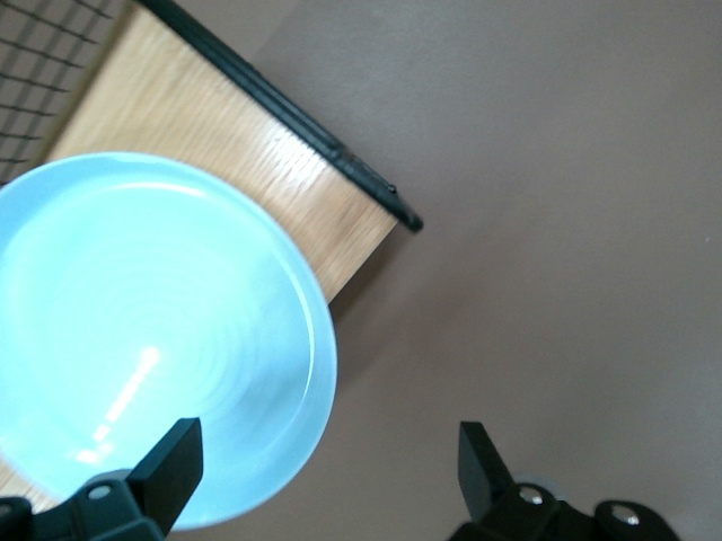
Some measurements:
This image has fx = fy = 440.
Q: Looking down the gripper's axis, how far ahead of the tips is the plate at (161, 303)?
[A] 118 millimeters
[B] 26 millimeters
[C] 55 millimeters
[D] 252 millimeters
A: [C] 55 millimeters
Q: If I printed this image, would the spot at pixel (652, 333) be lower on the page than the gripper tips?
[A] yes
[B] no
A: [B] no
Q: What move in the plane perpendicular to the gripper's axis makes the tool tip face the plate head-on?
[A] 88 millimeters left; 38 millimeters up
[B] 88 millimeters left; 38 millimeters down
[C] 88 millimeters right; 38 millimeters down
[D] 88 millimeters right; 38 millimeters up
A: [A] 88 millimeters left; 38 millimeters up
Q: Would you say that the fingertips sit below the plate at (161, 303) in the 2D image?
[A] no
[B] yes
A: [B] yes
